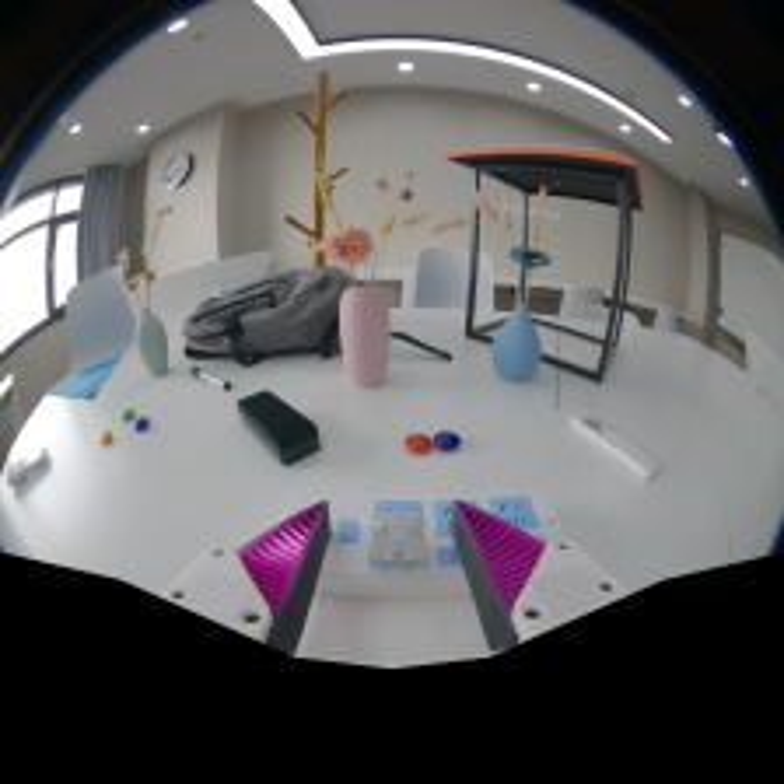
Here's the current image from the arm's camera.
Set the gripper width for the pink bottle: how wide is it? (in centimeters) 6.9cm or so.
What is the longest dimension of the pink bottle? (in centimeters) I make the pink bottle about 15.8cm.
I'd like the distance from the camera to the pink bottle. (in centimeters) Estimated at 43.4cm.
